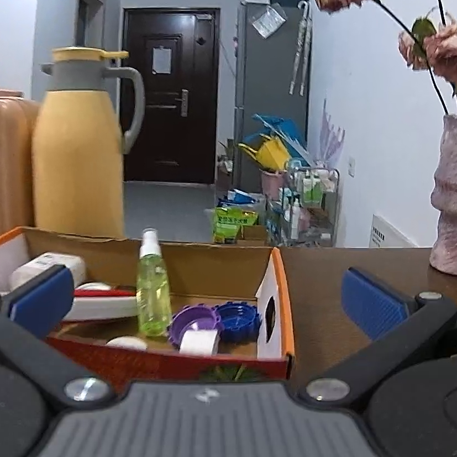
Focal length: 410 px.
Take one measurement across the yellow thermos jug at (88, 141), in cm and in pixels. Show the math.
Actual size ≈ 14.7 cm
Edges: (33, 134), (131, 147)
Size in pixels = sqrt((131 - 33)^2 + (147 - 134)^2) = 99 px
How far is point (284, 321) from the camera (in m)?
0.297
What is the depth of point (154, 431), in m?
0.047
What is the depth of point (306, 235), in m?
2.133
